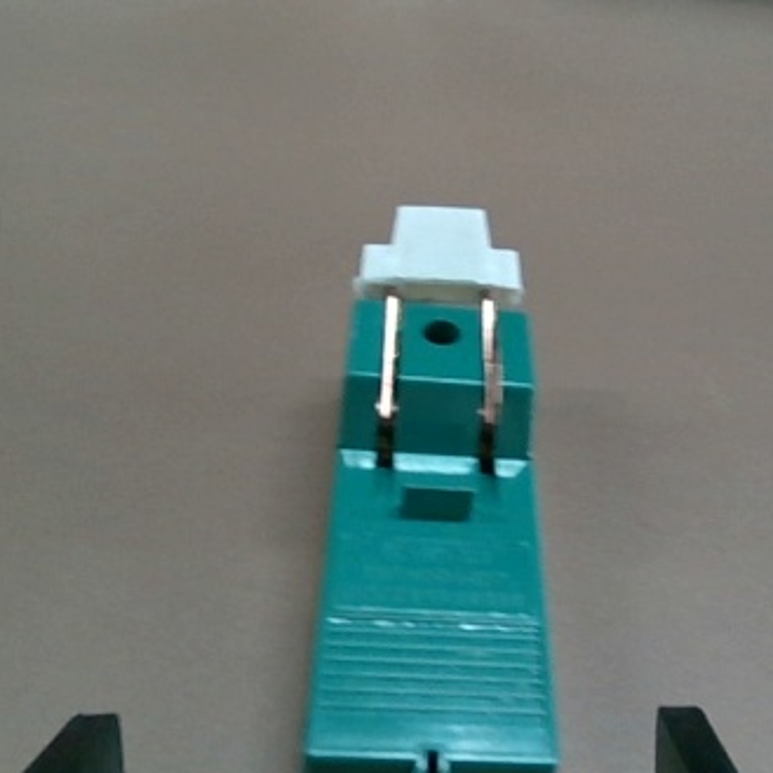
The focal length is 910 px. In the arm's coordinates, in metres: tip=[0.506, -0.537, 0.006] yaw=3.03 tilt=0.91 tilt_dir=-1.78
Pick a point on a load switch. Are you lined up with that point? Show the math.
Load switch: at (431, 612)
Spot straight below the gripper: (394, 730)
Offset right in the image ≈ 0.004 m
Offset up in the image ≈ 0.015 m
Image right, in the arm's axes = (cos(yaw), sin(yaw)) = (cos(3.03), sin(3.03)) = (-0.994, 0.111)
Image up, in the arm's axes = (-sin(yaw), cos(yaw)) = (-0.111, -0.994)
Move = offset right × image right + offset up × image up = 0.004 × (-0.994, 0.111) + 0.015 × (-0.111, -0.994) = (-0.006, -0.014) m
Goal = tip + move = (0.506, -0.537) + (-0.006, -0.014) = (0.500, -0.551) m
Distance to move = √((-0.006)² + (-0.014)²) = 0.015 m
Lined up (within 0.02 m)? 0.015 < 0.02, so yes
